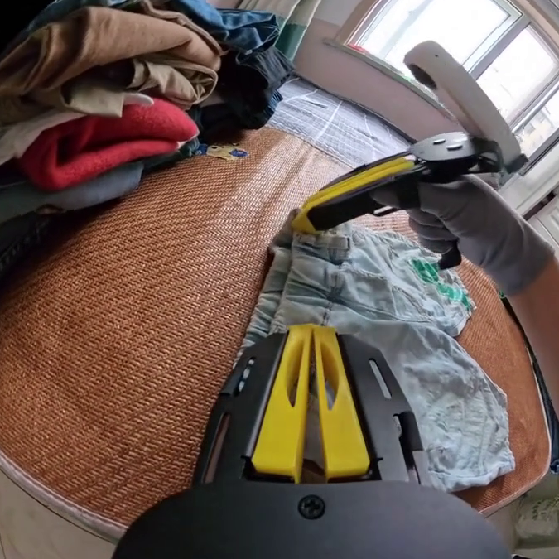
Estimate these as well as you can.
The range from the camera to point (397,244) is 112 centimeters.
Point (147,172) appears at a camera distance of 81 centimeters.
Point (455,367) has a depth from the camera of 69 centimeters.
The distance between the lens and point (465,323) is 102 centimeters.
